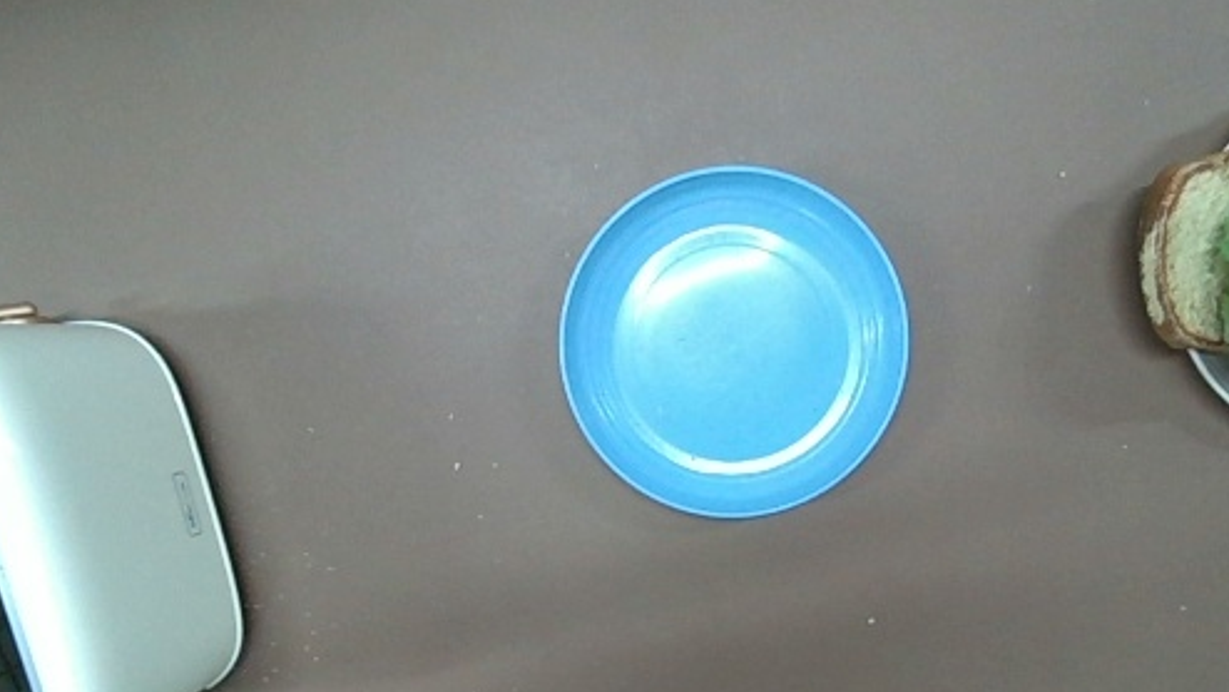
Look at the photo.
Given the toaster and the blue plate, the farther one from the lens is the blue plate.
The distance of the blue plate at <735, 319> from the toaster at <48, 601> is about 0.38 m.
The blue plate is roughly 0.20 m across.
